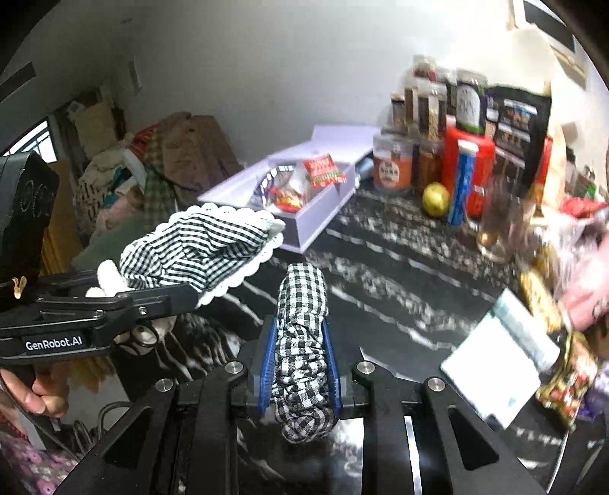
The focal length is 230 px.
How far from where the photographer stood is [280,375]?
0.303ft

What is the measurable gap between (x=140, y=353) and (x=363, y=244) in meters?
0.30

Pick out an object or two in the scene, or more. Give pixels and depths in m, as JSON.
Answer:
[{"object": "small gingham roll", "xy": [302, 335], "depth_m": 0.103}]

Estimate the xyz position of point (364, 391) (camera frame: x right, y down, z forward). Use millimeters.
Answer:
(22, 46, 71)

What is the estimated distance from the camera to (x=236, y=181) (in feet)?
1.53

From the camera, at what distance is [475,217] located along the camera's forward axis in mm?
350

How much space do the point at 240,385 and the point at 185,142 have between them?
97.9 centimetres

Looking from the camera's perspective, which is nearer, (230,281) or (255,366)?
(255,366)

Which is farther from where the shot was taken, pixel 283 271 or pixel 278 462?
pixel 283 271

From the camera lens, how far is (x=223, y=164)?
0.94m

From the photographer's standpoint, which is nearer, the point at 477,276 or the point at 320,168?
the point at 477,276

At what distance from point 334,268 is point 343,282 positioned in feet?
0.09

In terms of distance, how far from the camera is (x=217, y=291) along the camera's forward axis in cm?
14.4

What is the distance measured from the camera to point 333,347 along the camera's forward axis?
9.1 centimetres

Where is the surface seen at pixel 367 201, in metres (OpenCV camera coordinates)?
(0.127, -0.112, 0.427)

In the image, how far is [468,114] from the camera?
0.25m

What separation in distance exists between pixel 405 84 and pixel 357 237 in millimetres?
472

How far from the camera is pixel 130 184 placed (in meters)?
1.15
